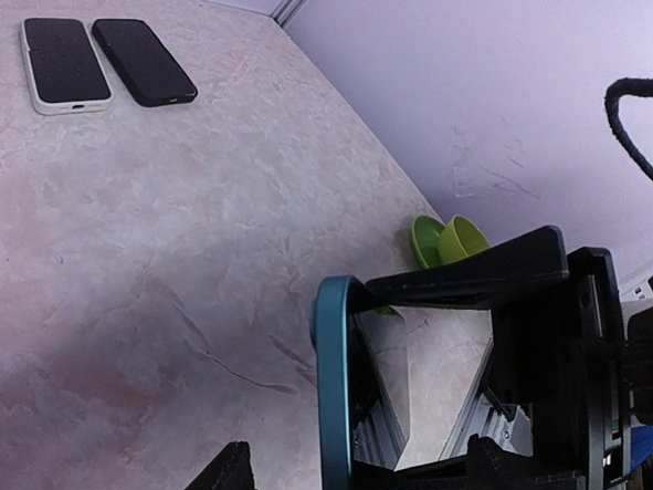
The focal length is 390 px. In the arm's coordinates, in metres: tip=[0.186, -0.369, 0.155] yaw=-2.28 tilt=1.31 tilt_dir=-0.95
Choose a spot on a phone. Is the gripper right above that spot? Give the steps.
Phone: at (153, 76)
Where the gripper would land: (340, 465)
Error right in the picture ≈ -0.150 m
Error up in the picture ≈ 0.333 m
Picture right, in the arm's axes = (cos(yaw), sin(yaw)) = (cos(-2.28), sin(-2.28)) = (-0.651, -0.759)
Picture up, in the arm's axes = (-sin(yaw), cos(yaw)) = (0.759, -0.651)
Move = error right · picture right + error up · picture up = -0.150 · (-0.651, -0.759) + 0.333 · (0.759, -0.651) = (0.350, -0.103) m
New position = tip + move = (0.186, -0.369) + (0.350, -0.103) = (0.536, -0.472) m
Length of the move = √(0.350² + (-0.103)²) = 0.365 m
Lined up (within 0.02 m)? 0.365 ≥ 0.02, so no
